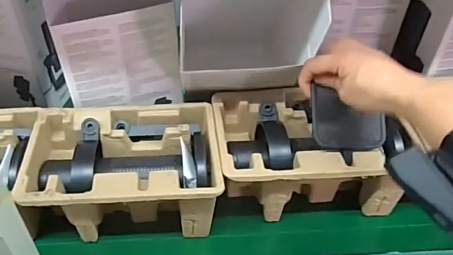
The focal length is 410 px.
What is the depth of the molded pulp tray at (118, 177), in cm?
52.0
